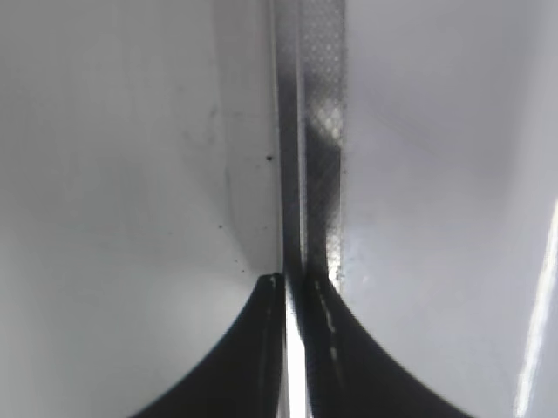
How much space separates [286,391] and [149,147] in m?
0.091

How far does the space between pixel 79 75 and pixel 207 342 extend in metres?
0.084

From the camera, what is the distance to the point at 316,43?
0.333 feet

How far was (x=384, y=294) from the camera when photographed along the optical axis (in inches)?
5.04

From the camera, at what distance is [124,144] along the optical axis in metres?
0.110

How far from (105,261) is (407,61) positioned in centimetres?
9.6

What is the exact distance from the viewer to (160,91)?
4.13 inches

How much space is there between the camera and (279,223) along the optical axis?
0.389 feet

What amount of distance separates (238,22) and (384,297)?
3.40 inches

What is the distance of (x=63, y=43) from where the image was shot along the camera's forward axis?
103mm

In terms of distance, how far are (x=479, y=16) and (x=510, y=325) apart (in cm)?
9.3

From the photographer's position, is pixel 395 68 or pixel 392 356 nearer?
pixel 395 68

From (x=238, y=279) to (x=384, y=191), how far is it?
0.161ft

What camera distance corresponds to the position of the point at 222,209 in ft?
0.383

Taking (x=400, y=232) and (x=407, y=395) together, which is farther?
(x=400, y=232)

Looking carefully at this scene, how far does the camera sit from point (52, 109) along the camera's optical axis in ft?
0.353

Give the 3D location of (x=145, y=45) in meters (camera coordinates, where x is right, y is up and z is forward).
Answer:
(-0.032, 0.035, 0.102)

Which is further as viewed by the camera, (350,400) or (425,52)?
(425,52)

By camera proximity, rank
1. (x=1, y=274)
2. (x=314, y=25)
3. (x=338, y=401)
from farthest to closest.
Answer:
1. (x=1, y=274)
2. (x=314, y=25)
3. (x=338, y=401)

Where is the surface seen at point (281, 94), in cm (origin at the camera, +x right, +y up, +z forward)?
(0.0, 2.5, 10.6)

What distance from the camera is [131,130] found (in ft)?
0.357

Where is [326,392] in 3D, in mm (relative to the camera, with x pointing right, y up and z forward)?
(7, -31, 68)

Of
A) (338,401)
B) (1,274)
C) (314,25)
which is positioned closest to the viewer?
(338,401)
